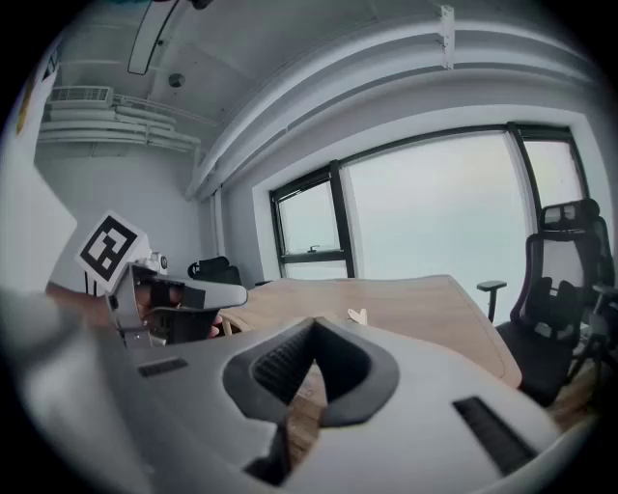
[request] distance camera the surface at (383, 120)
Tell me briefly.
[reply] Depth: 0.77 m.
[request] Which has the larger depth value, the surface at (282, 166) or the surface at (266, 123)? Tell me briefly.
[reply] The more distant is the surface at (282, 166).
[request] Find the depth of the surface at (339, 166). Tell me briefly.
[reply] Roughly 1.30 m from the viewpoint.
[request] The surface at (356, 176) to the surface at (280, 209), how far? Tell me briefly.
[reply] I'd say 1.02 m.
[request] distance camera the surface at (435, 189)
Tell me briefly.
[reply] I'd estimate 0.91 m.
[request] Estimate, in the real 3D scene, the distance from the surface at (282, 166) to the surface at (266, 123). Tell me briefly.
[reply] About 0.44 m, straight-line.
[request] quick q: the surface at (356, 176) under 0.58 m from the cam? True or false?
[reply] False
